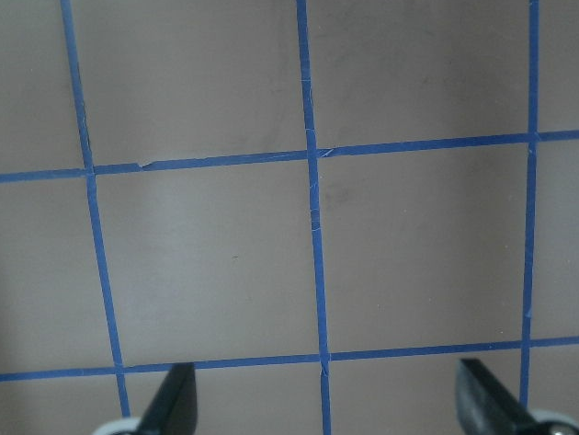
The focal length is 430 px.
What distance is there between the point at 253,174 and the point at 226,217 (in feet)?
0.189

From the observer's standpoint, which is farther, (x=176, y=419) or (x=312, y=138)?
(x=312, y=138)

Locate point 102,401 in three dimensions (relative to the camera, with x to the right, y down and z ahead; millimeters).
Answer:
(-230, 226, 526)

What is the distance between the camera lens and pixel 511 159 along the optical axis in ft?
1.526

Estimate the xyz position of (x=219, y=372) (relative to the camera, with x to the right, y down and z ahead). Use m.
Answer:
(-0.085, 0.187, 0.516)

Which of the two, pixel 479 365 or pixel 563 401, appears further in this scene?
pixel 563 401

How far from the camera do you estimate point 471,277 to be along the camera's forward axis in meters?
0.490

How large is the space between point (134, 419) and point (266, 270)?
0.835ft

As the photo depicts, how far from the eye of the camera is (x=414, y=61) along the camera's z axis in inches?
17.65

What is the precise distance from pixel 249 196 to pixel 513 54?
317 mm

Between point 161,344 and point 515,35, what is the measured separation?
20.51 inches

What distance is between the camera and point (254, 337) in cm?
50.8

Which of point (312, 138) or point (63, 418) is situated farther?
point (63, 418)

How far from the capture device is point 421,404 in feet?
1.706

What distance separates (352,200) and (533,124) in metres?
0.210

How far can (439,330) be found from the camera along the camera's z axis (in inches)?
19.77

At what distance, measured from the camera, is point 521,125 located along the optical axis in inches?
18.05

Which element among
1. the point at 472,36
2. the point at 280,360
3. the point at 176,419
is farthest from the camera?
the point at 280,360

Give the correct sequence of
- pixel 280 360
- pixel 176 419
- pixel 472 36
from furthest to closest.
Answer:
pixel 280 360 → pixel 472 36 → pixel 176 419

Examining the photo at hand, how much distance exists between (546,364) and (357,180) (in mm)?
319

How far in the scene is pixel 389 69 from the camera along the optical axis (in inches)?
17.73

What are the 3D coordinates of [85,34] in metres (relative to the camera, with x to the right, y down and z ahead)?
(-0.214, -0.192, 0.448)

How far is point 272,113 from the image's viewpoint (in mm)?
460
